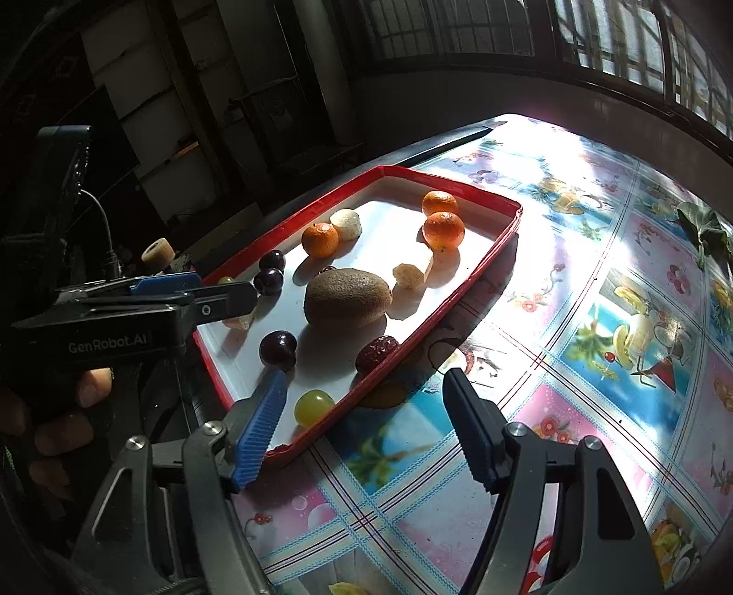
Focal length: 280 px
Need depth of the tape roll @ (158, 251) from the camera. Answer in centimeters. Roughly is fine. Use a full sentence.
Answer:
Measured from the camera, the tape roll @ (158, 251) is 21cm away.
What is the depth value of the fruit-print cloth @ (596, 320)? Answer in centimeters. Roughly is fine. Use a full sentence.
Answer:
The fruit-print cloth @ (596, 320) sits 16cm from the camera.
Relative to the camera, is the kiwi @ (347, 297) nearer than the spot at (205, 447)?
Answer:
no
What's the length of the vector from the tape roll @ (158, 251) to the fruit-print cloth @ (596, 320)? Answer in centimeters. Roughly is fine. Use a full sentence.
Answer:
A string stretched from the tape roll @ (158, 251) to the fruit-print cloth @ (596, 320) would measure 38cm.
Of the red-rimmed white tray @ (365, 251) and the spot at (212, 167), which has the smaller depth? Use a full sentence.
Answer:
Looking at the red-rimmed white tray @ (365, 251) and the spot at (212, 167), what sits nearer the lens is the red-rimmed white tray @ (365, 251).
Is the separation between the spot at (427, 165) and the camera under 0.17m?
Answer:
no
